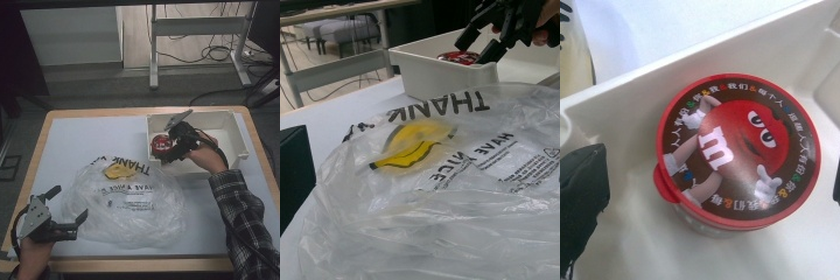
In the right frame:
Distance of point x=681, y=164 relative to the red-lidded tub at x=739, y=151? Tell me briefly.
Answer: It comes to 2.2 centimetres.
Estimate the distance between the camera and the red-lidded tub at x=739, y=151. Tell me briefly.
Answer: Around 9.4 centimetres.
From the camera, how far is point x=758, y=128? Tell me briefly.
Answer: Estimated at 9.8 centimetres.
